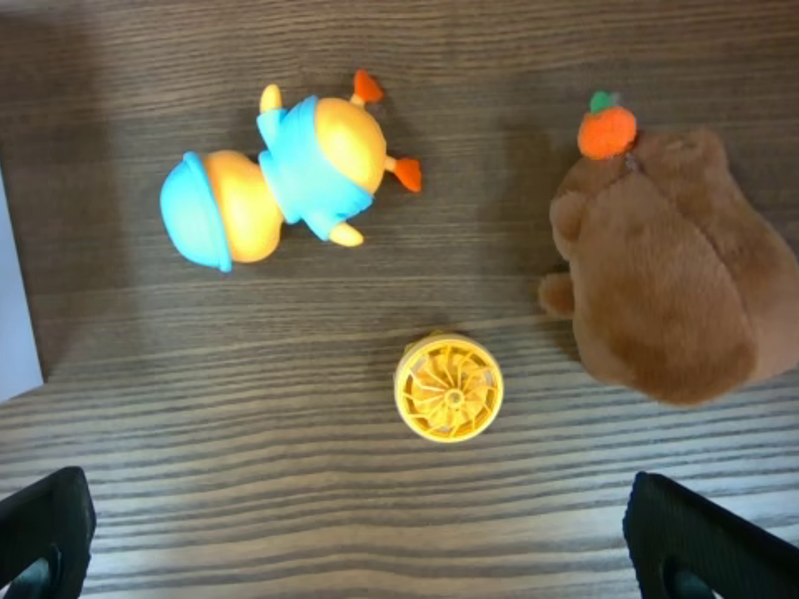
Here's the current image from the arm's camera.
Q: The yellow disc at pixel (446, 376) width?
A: Approximately 5.0 cm.
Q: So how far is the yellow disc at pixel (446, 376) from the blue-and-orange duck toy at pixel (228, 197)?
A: Approximately 12.6 cm.
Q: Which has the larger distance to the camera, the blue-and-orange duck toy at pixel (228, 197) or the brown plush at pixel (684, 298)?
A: The blue-and-orange duck toy lies farther out.
